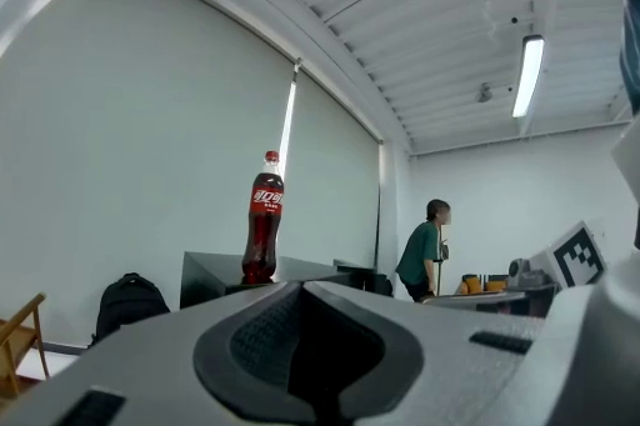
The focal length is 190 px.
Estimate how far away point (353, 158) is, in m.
2.087
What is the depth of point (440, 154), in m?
3.064
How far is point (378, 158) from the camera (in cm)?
269.2
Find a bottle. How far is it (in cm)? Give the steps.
Position in the image: (265, 219)
Endpoints: (247, 216), (280, 219)
Size in pixels = sqrt((280 - 247)^2 + (219 - 216)^2) = 33 px
Real size ≈ 5.9 cm
Depth = focal length * real size / size in pixels = 190 * 5.9 / 33 = 34.0 cm
